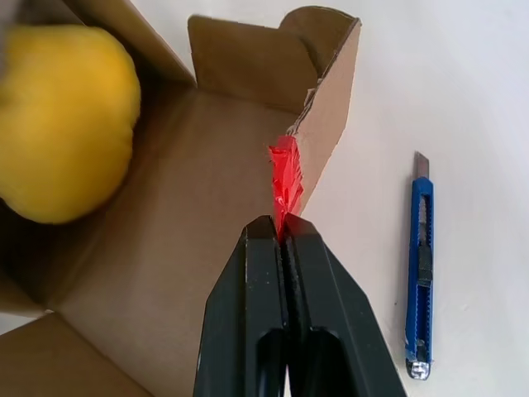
Suppose someone stood far beyond both objects, looking straight back toward the camera. Which would be nearer to them, the blue cutter seen at [419, 314] or the red tape seen at [285, 163]? Answer: the blue cutter
If I crop a thin strip at a time from the left side, which of the blue cutter seen at [419, 314] or the red tape seen at [285, 163] stays in the picture longer? Answer: the blue cutter
Sorting objects by depth in ascending order, with depth measured from the camera, which comes first, the blue cutter seen at [419, 314] or the red tape seen at [285, 163]? Answer: the red tape
From the camera's perspective, is 'to the right of the blue cutter seen at [419, 314]' a wrong description of where the red tape seen at [285, 163] is? Answer: yes
